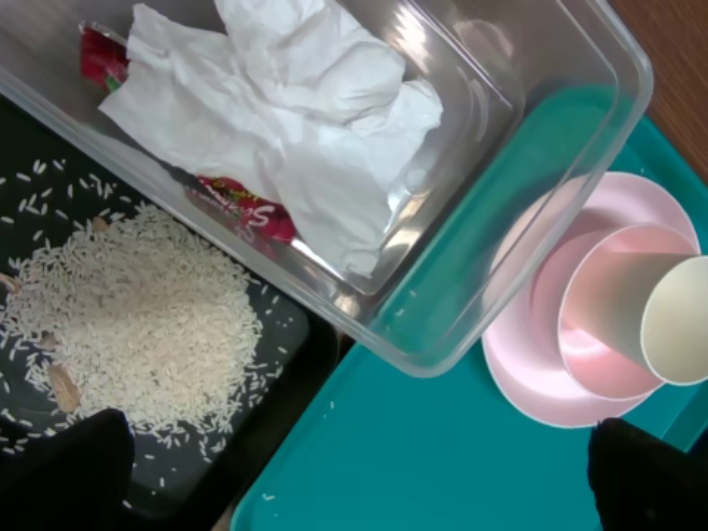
Q1. Which way should you move, and how far in each direction, so you point directly at the tissue at x=278, y=105, in meters? Number only. Count left and up as positive.
A1. 0.040, 0.041

Q2. What's the horizontal offset of the pink plate at x=629, y=201 from the tool tip in this view, in meters? Number only. Positive means left.
A2. -0.191

Q3. What's the approach-axis offset to the tissue at x=278, y=105 from the fingertips, in meters? Number only.
A3. 0.169

Q4. How far must the end effector move forward until its tips are level with the pink plate at x=629, y=201, in meters? Number only.
A4. 0.258

